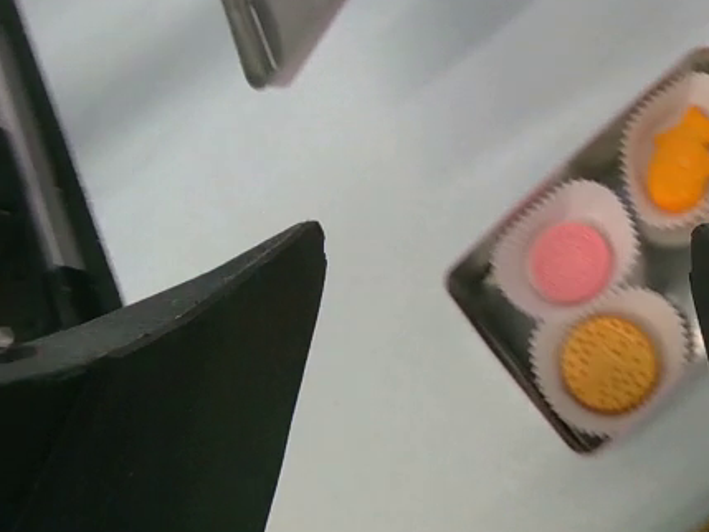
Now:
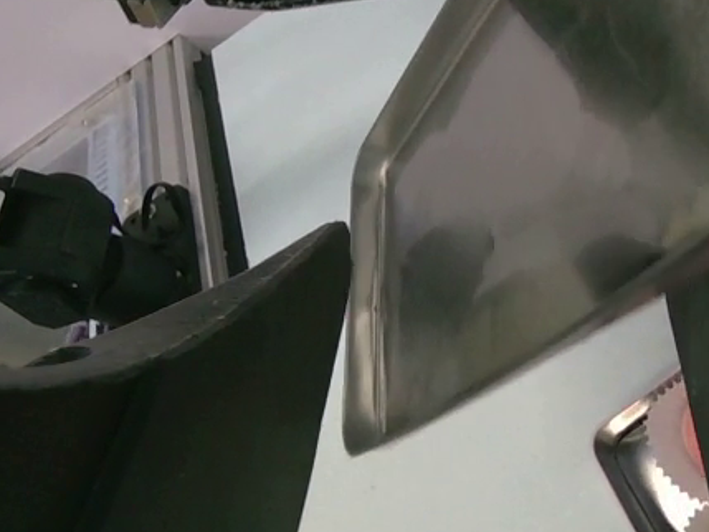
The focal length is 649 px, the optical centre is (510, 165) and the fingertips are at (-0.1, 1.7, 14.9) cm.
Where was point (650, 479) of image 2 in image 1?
[500, 311]
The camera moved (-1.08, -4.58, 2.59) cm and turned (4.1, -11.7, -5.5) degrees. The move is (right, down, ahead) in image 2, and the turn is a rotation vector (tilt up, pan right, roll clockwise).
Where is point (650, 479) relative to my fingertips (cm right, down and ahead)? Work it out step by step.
Match in image 1: (500, 311)
Lens distortion: small
Corrected for the turn = (500, 311) rotated by (-4.1, 11.7, 5.5) degrees = (618, 368)
Shift in y = 368 - 479 = -111 px
Pixels from centre = 368 - 165 = 203 px
Depth = (focal length * move down - pixels from centre * move ahead) / shift = (649 * (-4.58) - 203 * 2.59) / (-111) = (-2972.42 - 525.77) / (-111) = -3498.19 / (-111) = 31.5 cm
Right of the camera ~ 6.9 cm
Down from the camera ~ 15.4 cm
From the fingertips = (right, down, depth) - fingertips = (6.9, 15.4, 31.5) - (-0.1, 1.7, 14.9) = (7.0, 13.7, 16.6) cm
Would the fingertips close on that exact spot? no
